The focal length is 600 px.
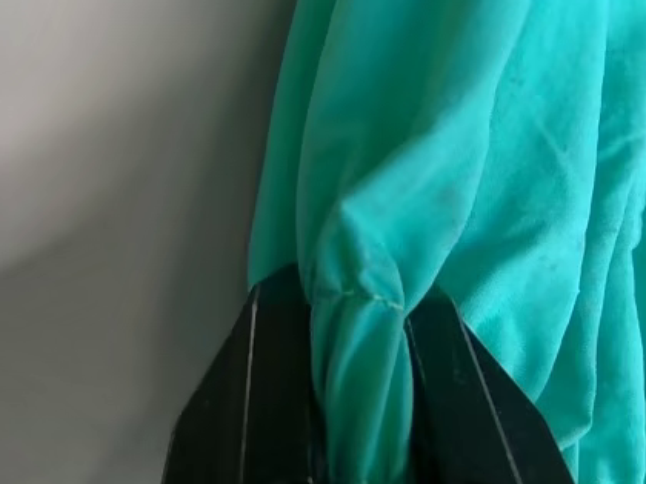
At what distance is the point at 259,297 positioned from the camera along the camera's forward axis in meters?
0.07

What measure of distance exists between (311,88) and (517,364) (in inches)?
2.42

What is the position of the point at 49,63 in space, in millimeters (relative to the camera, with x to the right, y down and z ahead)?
(-35, -23, 75)

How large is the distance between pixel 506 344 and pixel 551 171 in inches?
1.25

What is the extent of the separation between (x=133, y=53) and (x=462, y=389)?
0.06m

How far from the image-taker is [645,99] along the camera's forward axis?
14.7 centimetres

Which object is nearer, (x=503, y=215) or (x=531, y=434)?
(x=531, y=434)

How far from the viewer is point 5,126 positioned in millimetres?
73

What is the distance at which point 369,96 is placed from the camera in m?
0.08

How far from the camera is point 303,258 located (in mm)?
75

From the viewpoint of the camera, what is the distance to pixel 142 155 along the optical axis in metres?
0.08

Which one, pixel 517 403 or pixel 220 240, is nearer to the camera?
pixel 517 403

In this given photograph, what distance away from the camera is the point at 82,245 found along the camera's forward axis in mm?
80

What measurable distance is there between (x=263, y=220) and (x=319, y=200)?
0.053 ft

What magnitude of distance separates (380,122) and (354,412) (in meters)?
0.04

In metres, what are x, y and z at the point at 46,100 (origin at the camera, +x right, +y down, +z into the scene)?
(-0.036, -0.018, 0.075)

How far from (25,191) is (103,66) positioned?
2.0cm

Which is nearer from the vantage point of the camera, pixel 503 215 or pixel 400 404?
pixel 400 404

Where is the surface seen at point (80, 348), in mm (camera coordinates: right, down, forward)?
(-33, 14, 81)

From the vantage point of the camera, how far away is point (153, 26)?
84mm

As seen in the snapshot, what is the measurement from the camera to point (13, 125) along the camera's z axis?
73mm
